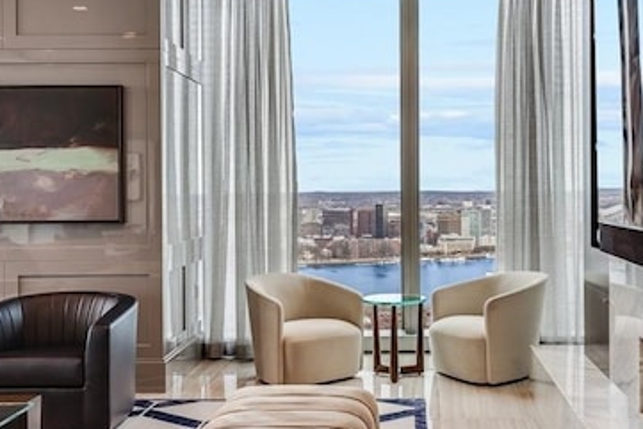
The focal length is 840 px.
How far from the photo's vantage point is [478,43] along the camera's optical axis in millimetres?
6112

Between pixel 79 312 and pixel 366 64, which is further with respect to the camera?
pixel 366 64

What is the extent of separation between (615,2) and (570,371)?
1.91 metres

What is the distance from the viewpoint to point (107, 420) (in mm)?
4305

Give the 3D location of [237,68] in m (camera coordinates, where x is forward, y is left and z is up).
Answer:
(6.19, 0.61, 1.07)

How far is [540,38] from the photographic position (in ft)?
19.5

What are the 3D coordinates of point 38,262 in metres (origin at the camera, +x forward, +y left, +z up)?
(5.39, 1.75, -0.29)

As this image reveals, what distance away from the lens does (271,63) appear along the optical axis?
6180 mm

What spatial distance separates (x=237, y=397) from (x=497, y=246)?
10.2 feet

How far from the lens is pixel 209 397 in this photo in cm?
514

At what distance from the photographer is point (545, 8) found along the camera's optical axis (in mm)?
5927

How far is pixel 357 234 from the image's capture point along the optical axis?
6291mm

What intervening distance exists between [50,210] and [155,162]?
0.70m

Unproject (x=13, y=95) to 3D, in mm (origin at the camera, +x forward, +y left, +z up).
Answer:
(5333, 1888, 739)

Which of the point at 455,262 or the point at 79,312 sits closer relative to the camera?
the point at 79,312

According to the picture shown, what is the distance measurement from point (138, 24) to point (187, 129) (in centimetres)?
92

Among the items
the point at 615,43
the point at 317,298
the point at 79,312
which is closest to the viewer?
the point at 615,43

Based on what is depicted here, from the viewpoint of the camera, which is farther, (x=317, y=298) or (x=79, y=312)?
(x=317, y=298)

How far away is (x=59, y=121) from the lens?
17.4 feet

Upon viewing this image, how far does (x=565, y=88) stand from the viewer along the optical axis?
594 centimetres

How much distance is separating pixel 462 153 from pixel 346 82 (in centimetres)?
102

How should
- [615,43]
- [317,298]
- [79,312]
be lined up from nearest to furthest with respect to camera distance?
1. [615,43]
2. [79,312]
3. [317,298]

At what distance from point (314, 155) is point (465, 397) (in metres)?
2.23
